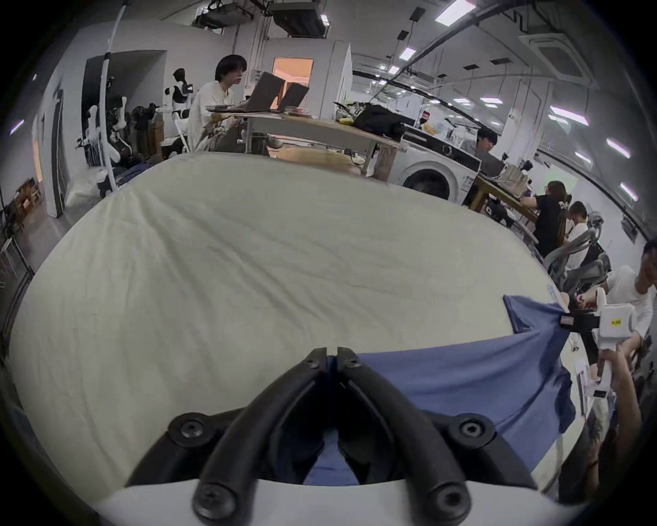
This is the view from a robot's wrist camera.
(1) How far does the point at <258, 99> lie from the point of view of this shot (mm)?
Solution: ~687 millimetres.
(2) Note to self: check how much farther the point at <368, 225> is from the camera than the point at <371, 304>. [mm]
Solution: ~161 millimetres.
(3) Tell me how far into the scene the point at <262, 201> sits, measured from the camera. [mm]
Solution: ~424 millimetres.
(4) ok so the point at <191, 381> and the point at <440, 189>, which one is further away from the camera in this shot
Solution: The point at <440, 189>.
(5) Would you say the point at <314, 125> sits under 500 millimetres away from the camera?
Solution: Nope.
